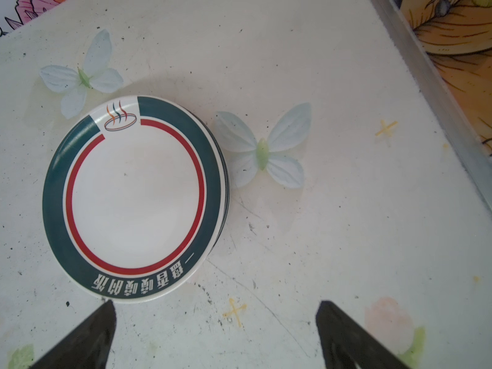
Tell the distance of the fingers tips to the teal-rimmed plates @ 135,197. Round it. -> 15 cm
